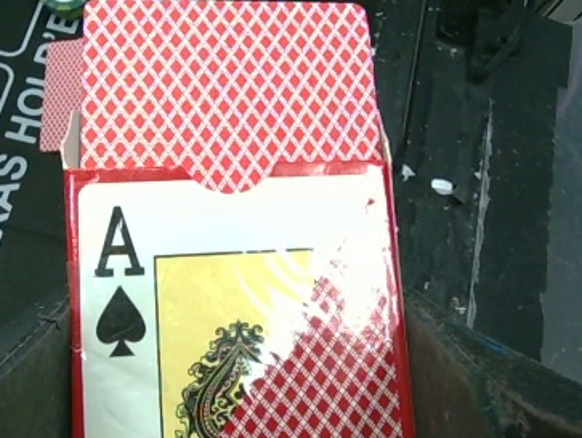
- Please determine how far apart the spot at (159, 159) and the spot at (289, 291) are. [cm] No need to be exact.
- 4 centimeters
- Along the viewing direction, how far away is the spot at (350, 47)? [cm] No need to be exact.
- 14 centimeters
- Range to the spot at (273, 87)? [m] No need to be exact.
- 0.13 meters
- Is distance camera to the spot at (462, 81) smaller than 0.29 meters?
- no
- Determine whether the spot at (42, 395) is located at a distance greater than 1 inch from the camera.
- yes
